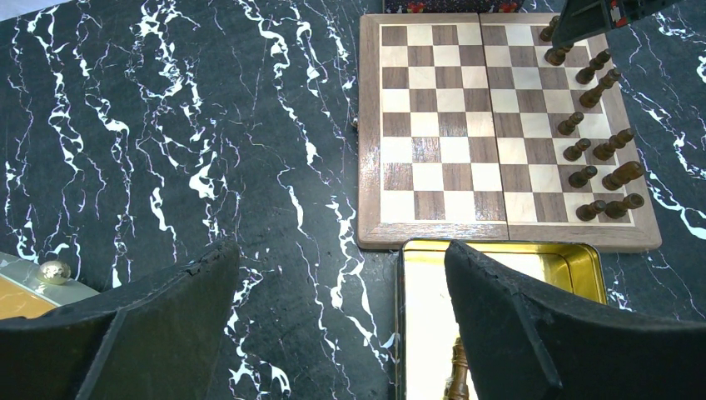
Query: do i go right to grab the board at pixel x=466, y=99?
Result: yes
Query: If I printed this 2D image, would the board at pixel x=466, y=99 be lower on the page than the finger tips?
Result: no
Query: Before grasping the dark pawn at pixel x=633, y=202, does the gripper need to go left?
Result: no
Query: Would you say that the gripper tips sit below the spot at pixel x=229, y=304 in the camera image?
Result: no
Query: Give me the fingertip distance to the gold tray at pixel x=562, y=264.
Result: 11.4 inches
